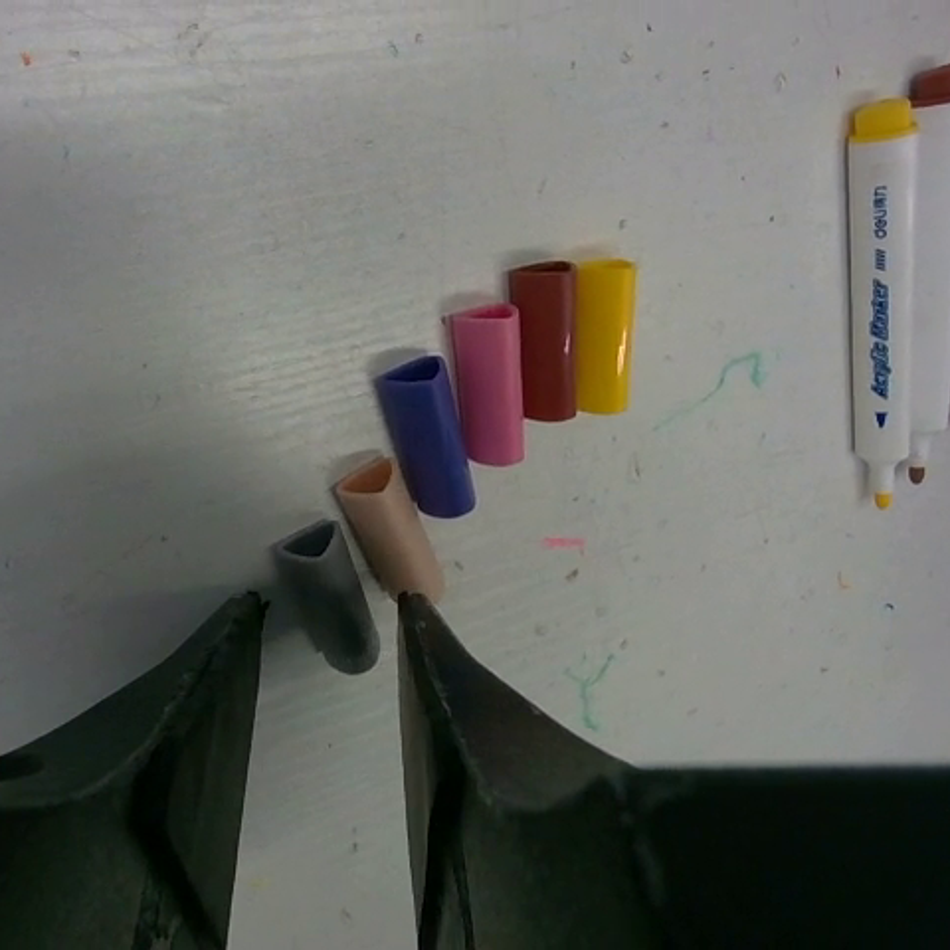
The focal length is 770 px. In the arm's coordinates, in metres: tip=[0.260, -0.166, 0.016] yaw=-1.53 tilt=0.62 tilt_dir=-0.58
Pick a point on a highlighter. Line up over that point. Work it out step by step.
Highlighter: at (881, 139)
Spot straight below the gripper: (338, 607)
Gap right in the picture ≈ 0.131 m
Gap up in the picture ≈ 0.089 m
Picture right, in the arm's axes = (cos(yaw), sin(yaw)) = (cos(-1.53), sin(-1.53)) = (0.041, -0.999)
Picture up, in the arm's axes = (-sin(yaw), cos(yaw)) = (0.999, 0.041)
Move = gap right · picture right + gap up · picture up = 0.131 · (0.041, -0.999) + 0.089 · (0.999, 0.041) = (0.094, -0.127) m
New position = tip + move = (0.260, -0.166) + (0.094, -0.127) = (0.354, -0.293) m
Distance to move = √(0.094² + (-0.127)²) = 0.158 m
Lined up to begin with (within 0.02 m)? 0.158 ≥ 0.02, so no
